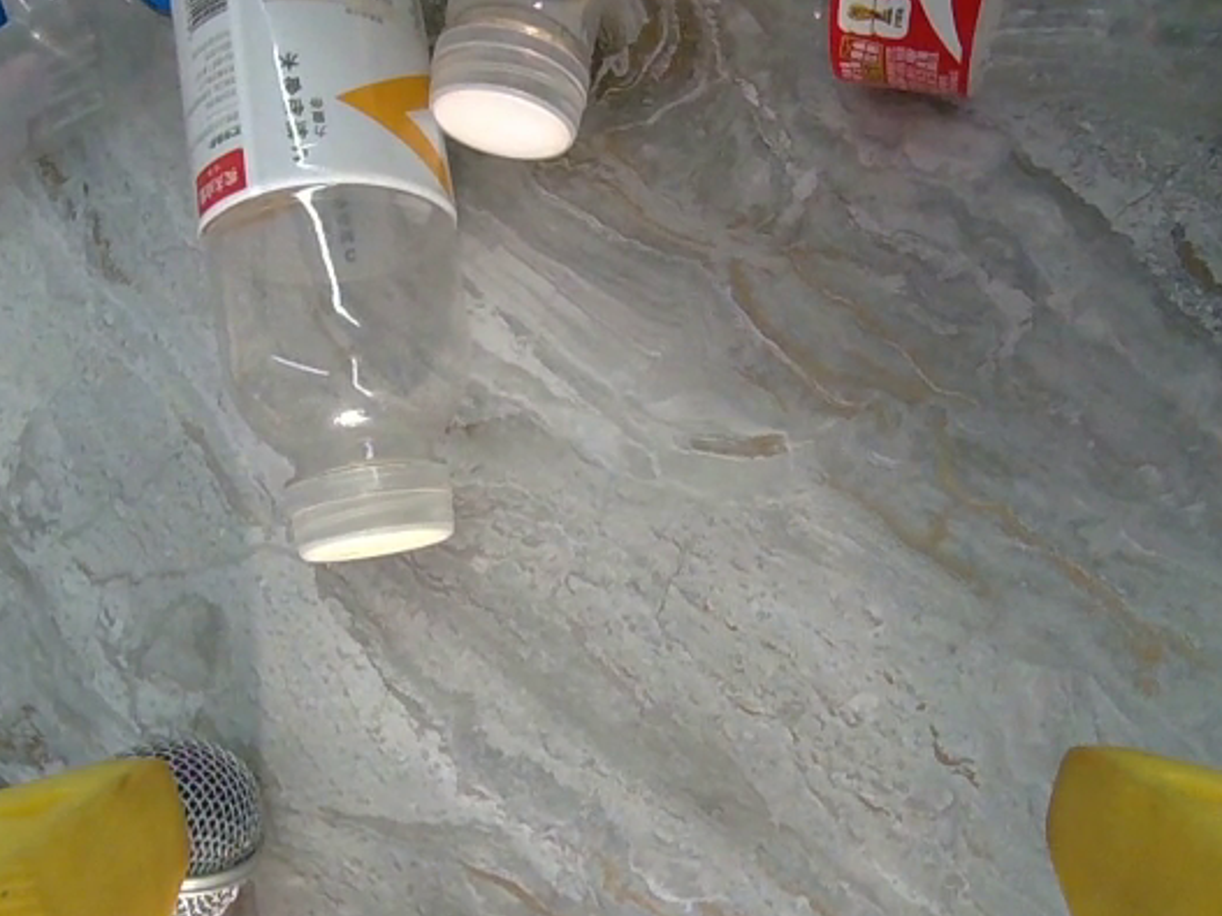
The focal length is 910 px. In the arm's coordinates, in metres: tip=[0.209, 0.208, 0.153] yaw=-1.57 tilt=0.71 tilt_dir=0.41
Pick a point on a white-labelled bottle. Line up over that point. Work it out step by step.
White-labelled bottle: pixel (304, 154)
Spot straight below the gripper: (799, 706)
Error right in the image: about -0.098 m
Error up in the image: about 0.129 m
Image right, in the arm's axes = (cos(yaw), sin(yaw)) = (cos(-1.57), sin(-1.57)) = (0.001, -1.000)
Image up, in the arm's axes = (-sin(yaw), cos(yaw)) = (1.000, 0.001)
Move = error right * image right + error up * image up = -0.098 * (0.001, -1.000) + 0.129 * (1.000, 0.001) = (0.129, 0.098) m
Target = tip + move = (0.209, 0.208) + (0.129, 0.098) = (0.338, 0.306) m
Distance to move = sqrt(0.129^2 + 0.098^2) = 0.162 m
Lined up to begin with (within 0.02 m)? 0.162 >= 0.02, so no
